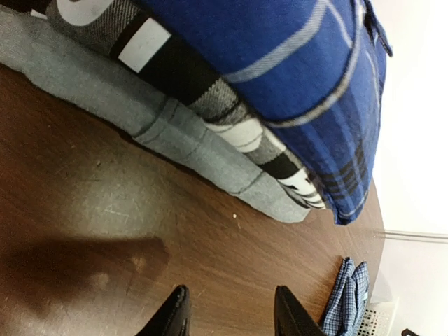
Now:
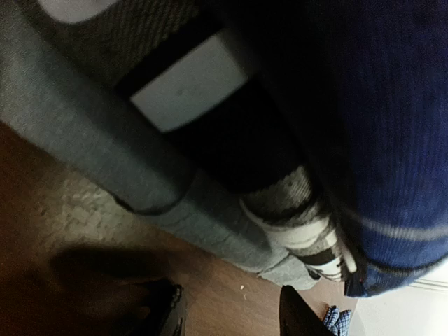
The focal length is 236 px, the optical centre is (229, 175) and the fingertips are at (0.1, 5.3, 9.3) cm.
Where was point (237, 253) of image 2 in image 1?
[210, 166]
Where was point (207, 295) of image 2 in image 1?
[202, 218]
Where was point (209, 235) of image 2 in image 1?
[183, 147]
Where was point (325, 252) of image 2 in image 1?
[281, 158]
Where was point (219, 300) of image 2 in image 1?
[212, 224]
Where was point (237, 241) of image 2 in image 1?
[206, 151]
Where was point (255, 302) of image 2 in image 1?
[252, 233]
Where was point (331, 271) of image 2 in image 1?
[305, 188]
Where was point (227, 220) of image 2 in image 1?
[194, 133]
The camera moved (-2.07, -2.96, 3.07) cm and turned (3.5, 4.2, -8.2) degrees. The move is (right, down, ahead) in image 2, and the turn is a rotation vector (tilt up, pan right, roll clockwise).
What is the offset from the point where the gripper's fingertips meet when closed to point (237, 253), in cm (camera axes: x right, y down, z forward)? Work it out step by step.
In image 1: (210, 166)
Lens distortion: small
Without the rotation = (210, 166) rotated by (-3.5, -4.2, 8.2) degrees = (193, 176)
Disparity in y = 176 - 253 = -77 px
Pixels from centre = 176 - 175 = 1 px
Depth = (focal length * move down - pixels from centre * move ahead) / disparity = (236 * (-2.96) - 1 * 3.07) / (-77) = (-698.56 - 3.07) / (-77) = -701.63 / (-77) = 9.1 cm
Right of the camera = (x - centre x) * depth / focal length = (237 - 229) * 9.1 / 236 = 0.3 cm
Down from the camera = (y - centre y) * depth / focal length = (253 - 175) * 9.1 / 236 = 3.0 cm
Offset = (right, down, depth) - fingertips = (0.3, 3.0, 9.1) - (0.1, 5.3, 9.3) = (0.2, -2.3, -0.2) cm
If I closed now, would that point be between the fingertips? no
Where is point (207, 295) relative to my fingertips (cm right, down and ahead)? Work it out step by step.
In image 1: (202, 218)
Lens distortion: too large to triangulate
Estimated depth ~ 10.9 cm
Right of the camera ~ -1.1 cm
Down from the camera ~ 6.1 cm
Offset = (right, down, depth) - fingertips = (-1.1, 6.1, 10.9) - (0.1, 5.3, 9.3) = (-1.2, 0.8, 1.6) cm
If I closed now, would that point be between the fingertips? maybe
